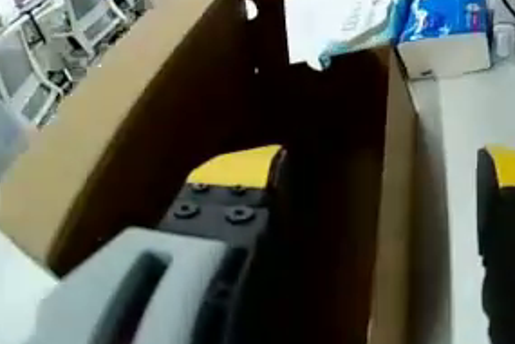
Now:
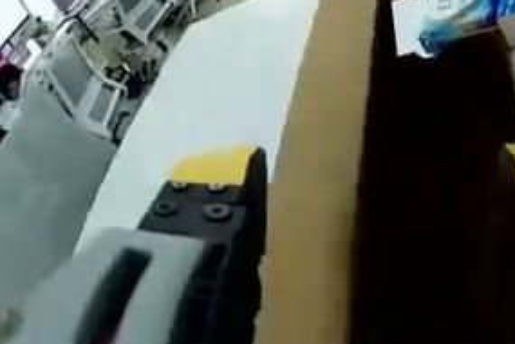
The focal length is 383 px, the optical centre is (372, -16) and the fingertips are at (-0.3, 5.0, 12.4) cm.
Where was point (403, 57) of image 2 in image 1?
[295, 65]
